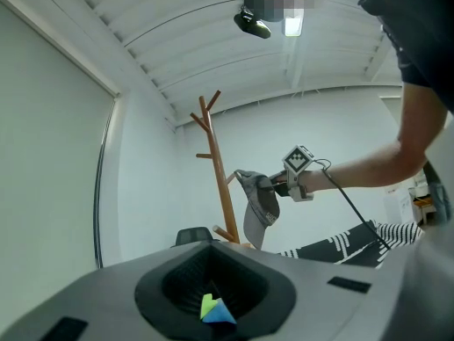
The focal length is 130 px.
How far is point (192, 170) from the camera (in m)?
2.06
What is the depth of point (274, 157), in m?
1.78
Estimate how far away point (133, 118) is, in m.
1.25
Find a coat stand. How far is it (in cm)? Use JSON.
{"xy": [217, 168], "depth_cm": 44.7}
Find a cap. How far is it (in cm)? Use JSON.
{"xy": [262, 204], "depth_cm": 41.3}
